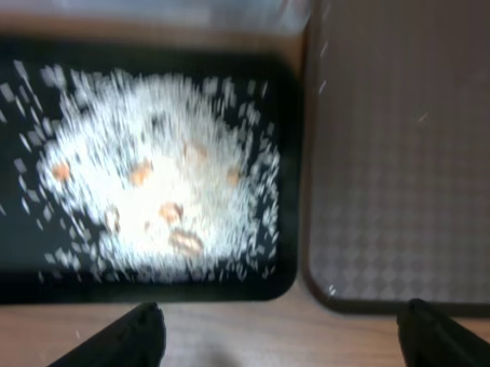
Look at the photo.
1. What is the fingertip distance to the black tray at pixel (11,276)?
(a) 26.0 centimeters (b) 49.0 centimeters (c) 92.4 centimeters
(a)
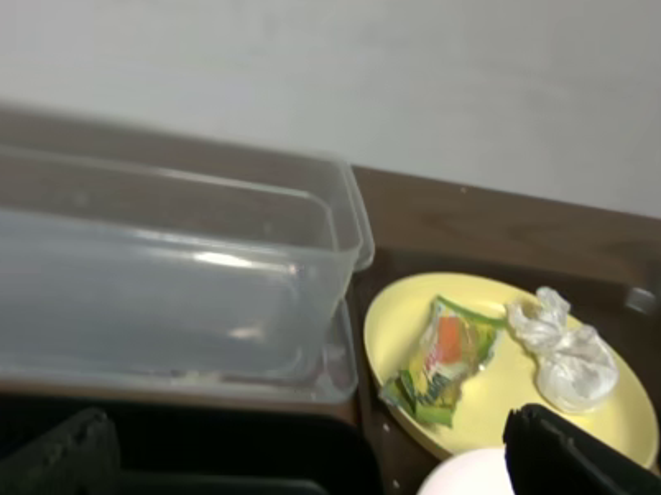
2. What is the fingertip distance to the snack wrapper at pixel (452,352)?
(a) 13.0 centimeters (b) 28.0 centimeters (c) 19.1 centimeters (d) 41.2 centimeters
(b)
